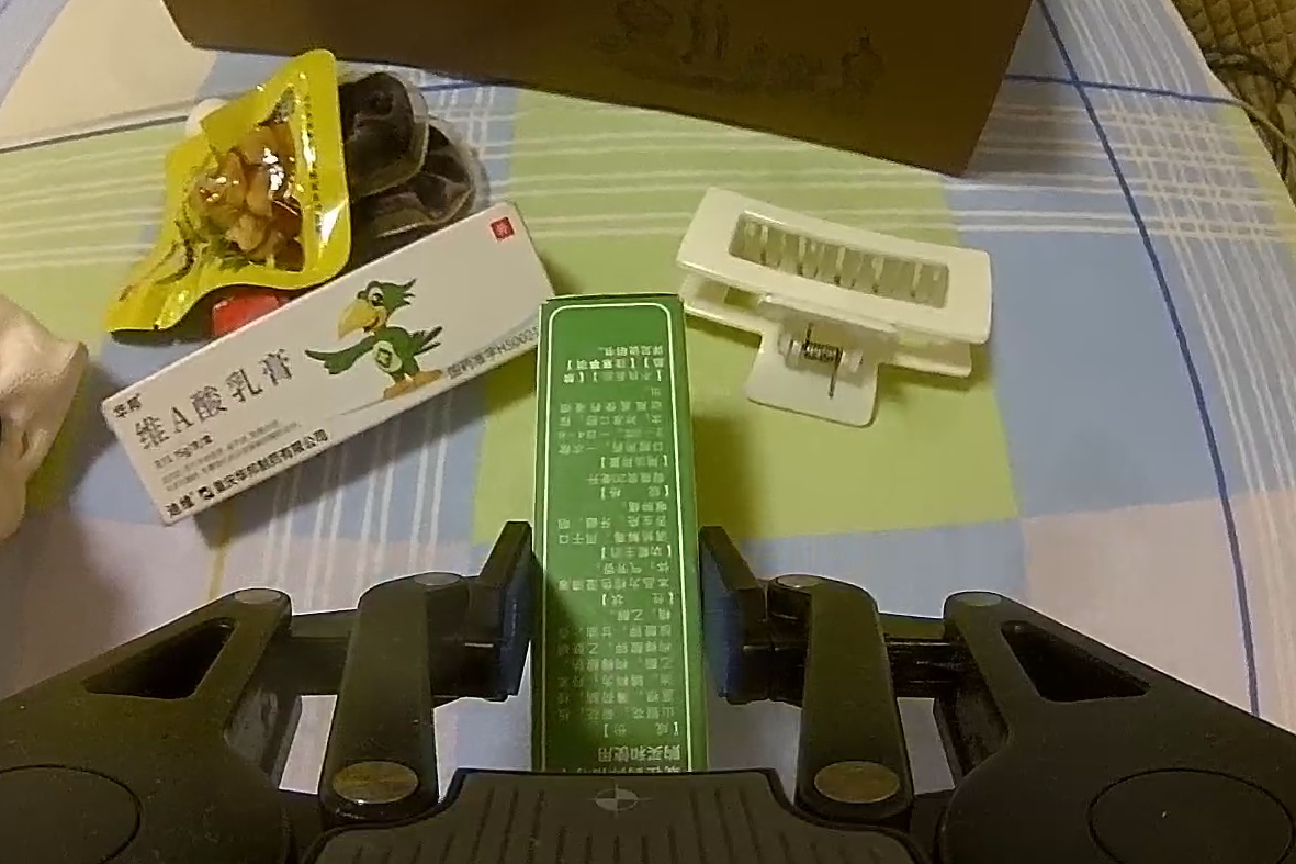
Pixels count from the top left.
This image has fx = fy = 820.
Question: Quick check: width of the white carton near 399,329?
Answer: 1.5 in

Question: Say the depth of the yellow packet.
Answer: 9.1 in

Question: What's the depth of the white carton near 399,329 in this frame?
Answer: 8.1 in

